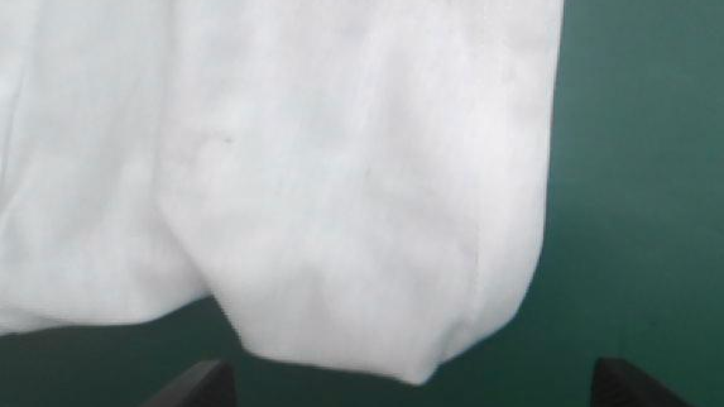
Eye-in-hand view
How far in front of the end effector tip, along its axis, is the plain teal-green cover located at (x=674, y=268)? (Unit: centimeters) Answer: Approx. 6.2 centimeters
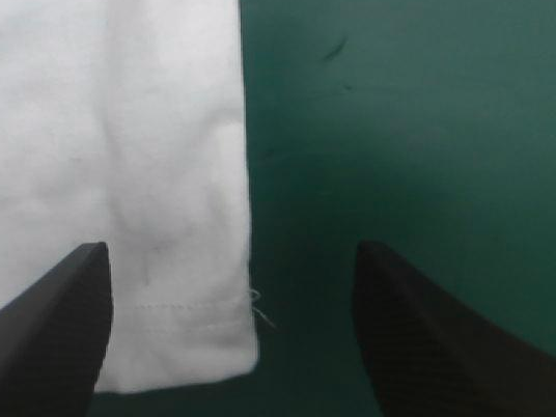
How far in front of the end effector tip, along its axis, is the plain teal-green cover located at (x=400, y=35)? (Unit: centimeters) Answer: Approx. 2.9 centimeters
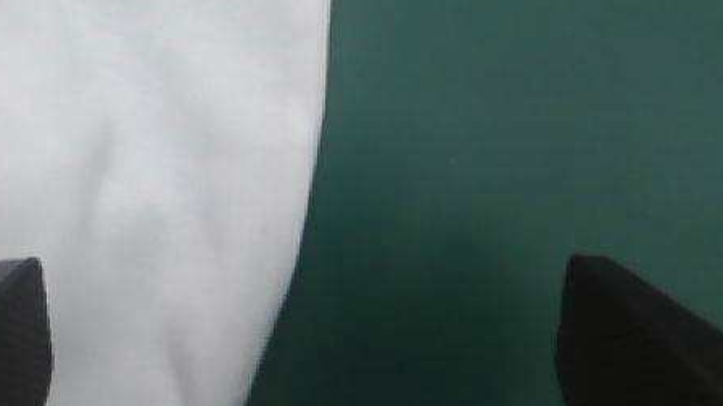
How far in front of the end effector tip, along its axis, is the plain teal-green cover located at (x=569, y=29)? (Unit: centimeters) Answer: Approx. 6.7 centimeters
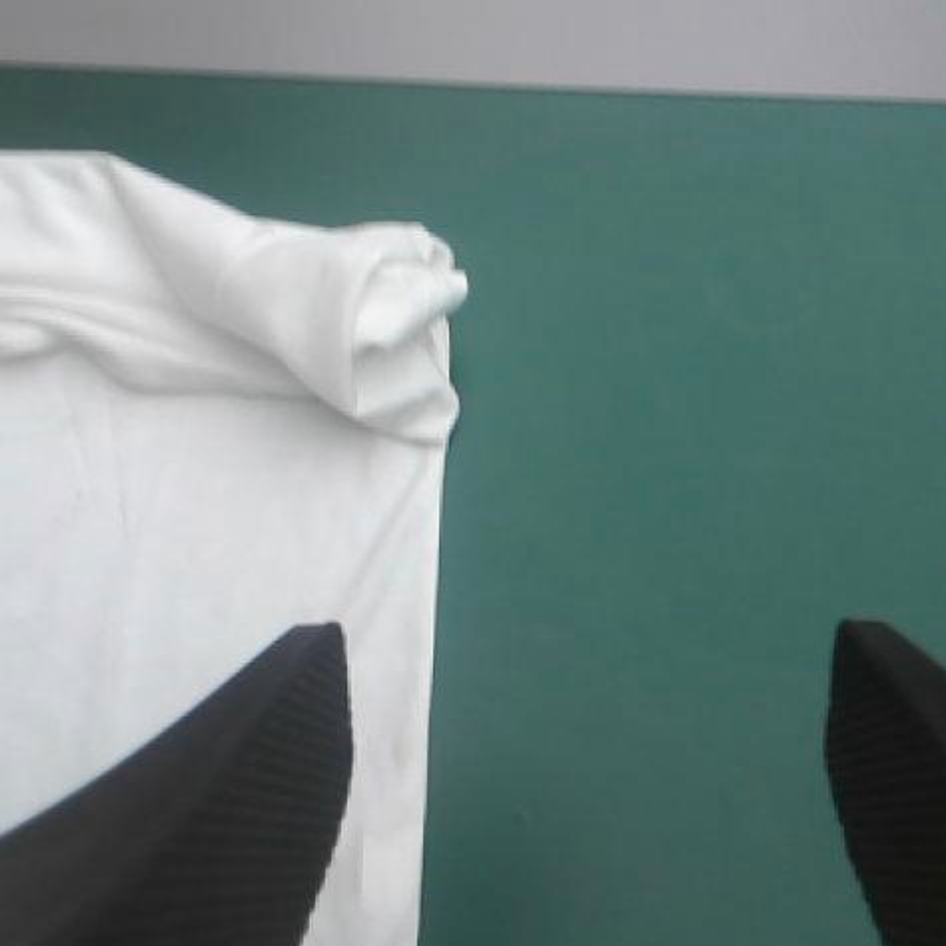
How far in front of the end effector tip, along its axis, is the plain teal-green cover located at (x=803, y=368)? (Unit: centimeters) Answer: Approx. 37.9 centimeters
